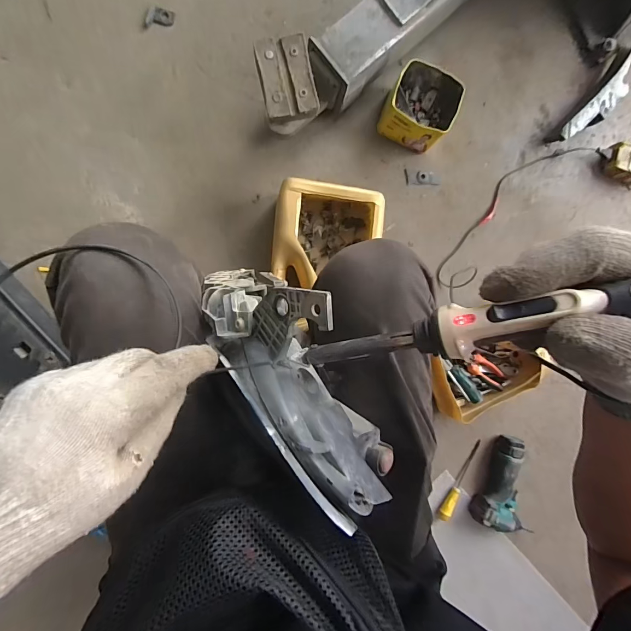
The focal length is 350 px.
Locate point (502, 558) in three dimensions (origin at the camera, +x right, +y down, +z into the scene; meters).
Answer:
(0.455, 0.590, 0.864)

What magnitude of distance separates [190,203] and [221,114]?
18.8 cm

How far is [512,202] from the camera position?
2.737ft

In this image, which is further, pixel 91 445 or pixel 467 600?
pixel 467 600

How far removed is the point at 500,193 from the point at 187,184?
2.272ft

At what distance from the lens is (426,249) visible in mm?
784

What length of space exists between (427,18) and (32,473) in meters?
0.877

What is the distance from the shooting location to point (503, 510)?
79.9 cm

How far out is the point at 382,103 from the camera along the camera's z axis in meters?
0.776

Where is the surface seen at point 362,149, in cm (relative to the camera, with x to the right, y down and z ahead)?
(10.2, -36.0, 76.7)

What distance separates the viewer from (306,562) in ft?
0.718

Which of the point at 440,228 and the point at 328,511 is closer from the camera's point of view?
the point at 328,511

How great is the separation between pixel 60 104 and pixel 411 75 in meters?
0.701

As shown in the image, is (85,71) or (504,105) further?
(504,105)

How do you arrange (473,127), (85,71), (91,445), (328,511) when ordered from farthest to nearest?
(473,127)
(85,71)
(328,511)
(91,445)

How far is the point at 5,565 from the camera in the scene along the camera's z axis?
6.56 inches

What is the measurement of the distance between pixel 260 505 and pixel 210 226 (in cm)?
56.1

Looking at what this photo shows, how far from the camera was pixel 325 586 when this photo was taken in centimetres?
21.1

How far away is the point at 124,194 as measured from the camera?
694 mm

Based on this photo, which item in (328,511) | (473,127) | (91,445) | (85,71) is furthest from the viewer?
(473,127)

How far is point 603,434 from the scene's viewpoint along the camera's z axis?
261 millimetres

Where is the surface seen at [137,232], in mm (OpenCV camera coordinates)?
(-148, -69, 295)

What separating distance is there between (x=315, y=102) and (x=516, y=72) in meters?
0.592
